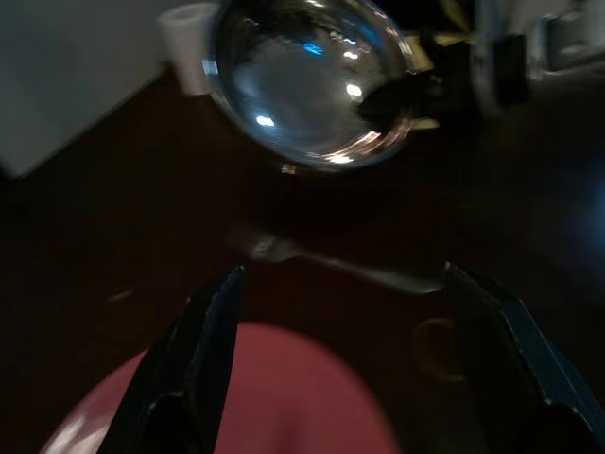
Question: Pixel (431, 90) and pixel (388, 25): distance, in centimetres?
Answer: 7.1 centimetres

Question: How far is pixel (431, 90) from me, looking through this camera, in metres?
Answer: 0.313 metres

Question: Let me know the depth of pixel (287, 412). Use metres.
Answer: 0.226 metres

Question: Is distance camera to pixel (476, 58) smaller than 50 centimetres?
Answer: Yes

